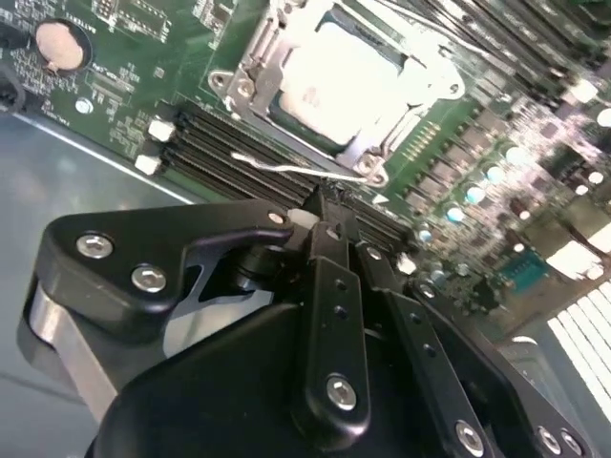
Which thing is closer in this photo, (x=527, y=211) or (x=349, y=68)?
(x=349, y=68)

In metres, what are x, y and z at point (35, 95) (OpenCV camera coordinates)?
(-0.131, -0.064, 0.183)

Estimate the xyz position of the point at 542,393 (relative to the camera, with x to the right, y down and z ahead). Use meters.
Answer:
(0.114, 0.079, 0.178)

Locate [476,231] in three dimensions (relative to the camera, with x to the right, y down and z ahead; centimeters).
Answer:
(10.0, 0.2, 21.7)

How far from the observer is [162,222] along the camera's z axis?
85 millimetres

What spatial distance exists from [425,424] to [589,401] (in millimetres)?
158

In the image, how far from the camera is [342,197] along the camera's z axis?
0.153 m

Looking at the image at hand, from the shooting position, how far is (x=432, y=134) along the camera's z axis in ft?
0.608

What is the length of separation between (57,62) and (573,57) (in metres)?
0.227

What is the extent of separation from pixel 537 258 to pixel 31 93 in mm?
283

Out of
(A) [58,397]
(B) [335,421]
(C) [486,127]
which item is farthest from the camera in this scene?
(A) [58,397]

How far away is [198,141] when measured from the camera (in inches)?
7.48

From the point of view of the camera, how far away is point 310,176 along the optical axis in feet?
0.656

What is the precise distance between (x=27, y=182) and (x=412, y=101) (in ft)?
0.604

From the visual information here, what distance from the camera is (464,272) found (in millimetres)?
234

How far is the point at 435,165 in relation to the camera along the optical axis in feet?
0.622

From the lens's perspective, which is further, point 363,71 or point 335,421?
point 363,71

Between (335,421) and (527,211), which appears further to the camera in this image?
(527,211)

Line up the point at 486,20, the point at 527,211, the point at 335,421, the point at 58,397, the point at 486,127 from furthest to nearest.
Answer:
the point at 58,397 → the point at 527,211 → the point at 486,127 → the point at 486,20 → the point at 335,421

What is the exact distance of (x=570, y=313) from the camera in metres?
0.197

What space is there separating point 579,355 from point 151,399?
0.207m

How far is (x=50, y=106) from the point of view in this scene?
186 millimetres

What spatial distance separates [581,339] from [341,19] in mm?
191
